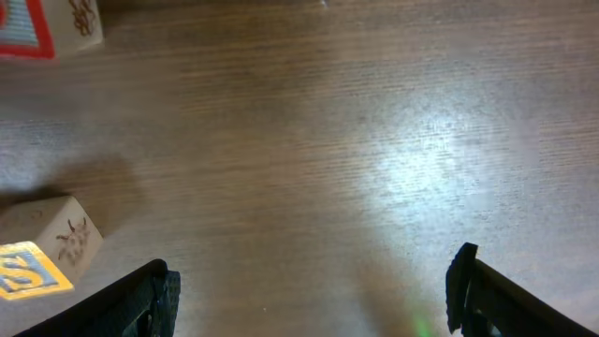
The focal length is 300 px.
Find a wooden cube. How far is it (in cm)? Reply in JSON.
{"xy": [51, 238], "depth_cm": 12.7}
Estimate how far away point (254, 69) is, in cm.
12.6
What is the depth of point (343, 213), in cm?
17.1
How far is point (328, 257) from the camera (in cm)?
18.8
